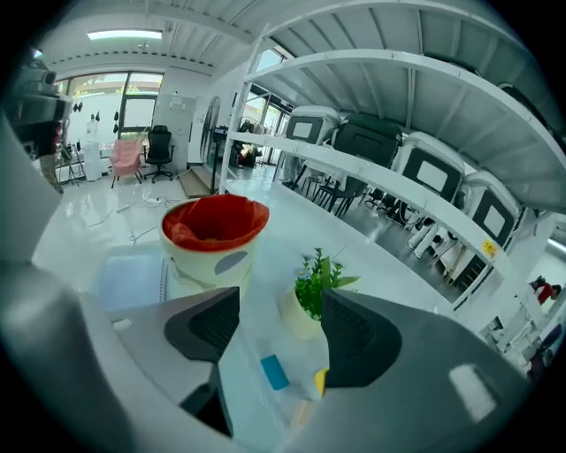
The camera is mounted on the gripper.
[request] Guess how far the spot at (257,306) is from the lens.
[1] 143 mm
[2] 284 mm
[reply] 2
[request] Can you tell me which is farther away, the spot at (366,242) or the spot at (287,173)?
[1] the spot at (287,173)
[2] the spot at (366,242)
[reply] 1
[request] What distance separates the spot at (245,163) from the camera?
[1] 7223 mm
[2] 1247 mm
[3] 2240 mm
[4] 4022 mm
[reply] 4
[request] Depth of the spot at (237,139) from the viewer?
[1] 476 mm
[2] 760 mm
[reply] 2
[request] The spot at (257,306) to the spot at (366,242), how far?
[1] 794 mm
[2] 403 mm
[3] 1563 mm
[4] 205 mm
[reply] 1
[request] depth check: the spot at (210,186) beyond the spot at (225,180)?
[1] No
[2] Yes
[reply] 2
